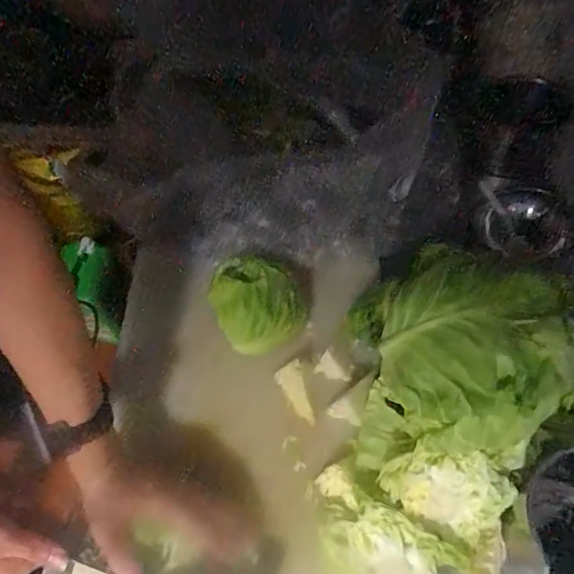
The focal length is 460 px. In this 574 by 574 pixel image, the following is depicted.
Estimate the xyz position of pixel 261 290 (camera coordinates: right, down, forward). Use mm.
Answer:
(-31, 4, 560)

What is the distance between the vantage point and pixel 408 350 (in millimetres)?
438

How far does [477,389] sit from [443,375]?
1.14 inches

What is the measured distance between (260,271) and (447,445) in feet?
0.90

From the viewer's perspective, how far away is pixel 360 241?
0.59 m

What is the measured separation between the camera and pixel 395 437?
1.605 ft

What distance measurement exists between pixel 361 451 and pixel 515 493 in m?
0.15

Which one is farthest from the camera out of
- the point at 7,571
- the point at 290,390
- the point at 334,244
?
the point at 334,244

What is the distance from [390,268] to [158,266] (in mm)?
320

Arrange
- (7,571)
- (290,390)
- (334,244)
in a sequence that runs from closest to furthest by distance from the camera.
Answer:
(7,571) → (290,390) → (334,244)

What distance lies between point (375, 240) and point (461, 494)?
0.982 ft

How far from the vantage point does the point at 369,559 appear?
0.43 m

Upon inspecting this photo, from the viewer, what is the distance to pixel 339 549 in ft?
1.42

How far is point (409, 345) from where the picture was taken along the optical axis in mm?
438

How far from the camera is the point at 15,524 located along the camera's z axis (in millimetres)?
395

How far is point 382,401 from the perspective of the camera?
1.708 feet

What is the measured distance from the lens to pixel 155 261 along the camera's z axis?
0.64 metres

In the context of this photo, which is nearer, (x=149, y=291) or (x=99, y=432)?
(x=99, y=432)

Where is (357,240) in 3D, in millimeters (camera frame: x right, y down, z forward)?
(88, -59, 593)

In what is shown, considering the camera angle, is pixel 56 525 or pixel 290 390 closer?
pixel 56 525

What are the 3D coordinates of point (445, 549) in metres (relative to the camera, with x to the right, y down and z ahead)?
(0.150, 0.249, 0.437)

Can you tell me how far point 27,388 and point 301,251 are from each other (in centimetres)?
35.2

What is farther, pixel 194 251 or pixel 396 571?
pixel 194 251
